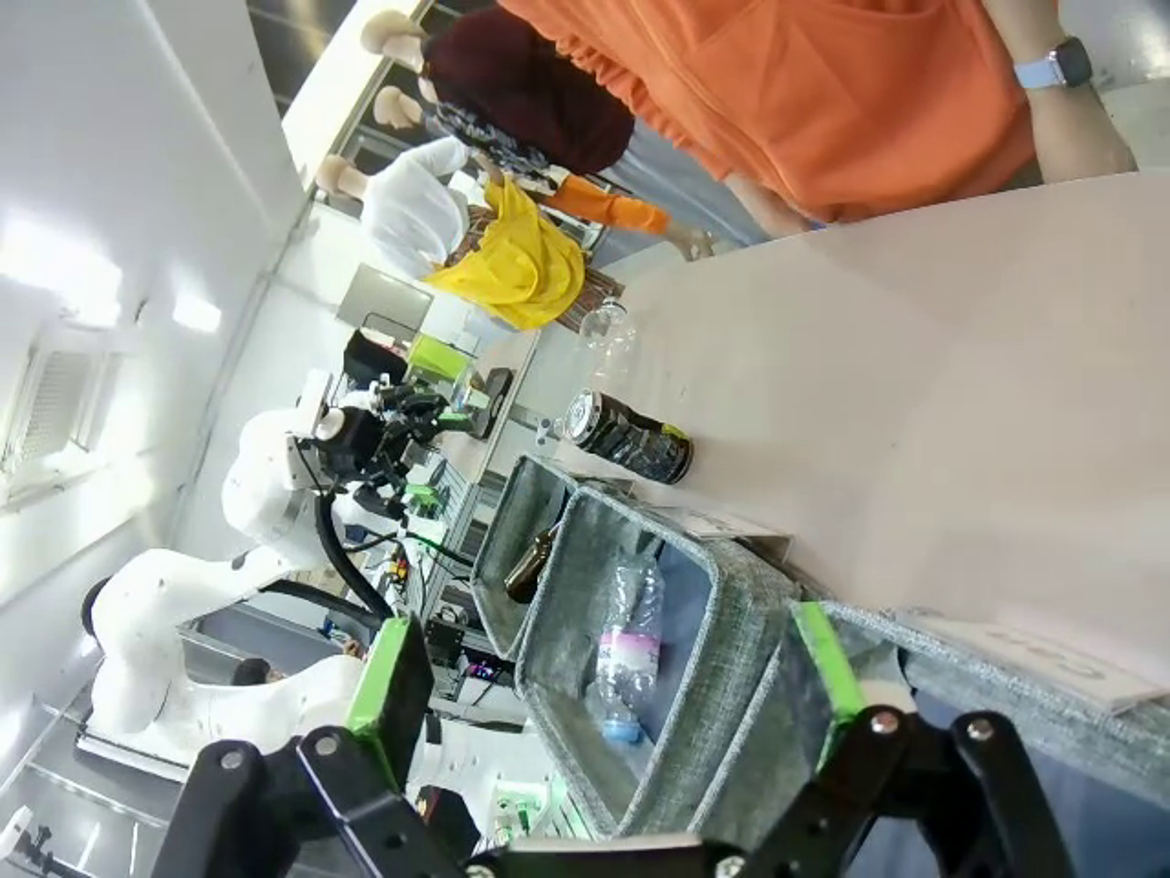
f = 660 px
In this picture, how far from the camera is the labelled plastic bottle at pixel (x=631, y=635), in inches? 22.6
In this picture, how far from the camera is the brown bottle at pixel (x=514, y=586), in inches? 35.1
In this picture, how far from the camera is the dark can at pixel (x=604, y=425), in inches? 25.1
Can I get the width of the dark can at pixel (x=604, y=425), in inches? 2.2
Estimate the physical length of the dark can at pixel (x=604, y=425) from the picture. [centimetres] 13.7
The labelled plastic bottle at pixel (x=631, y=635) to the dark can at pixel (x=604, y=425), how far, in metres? 0.200
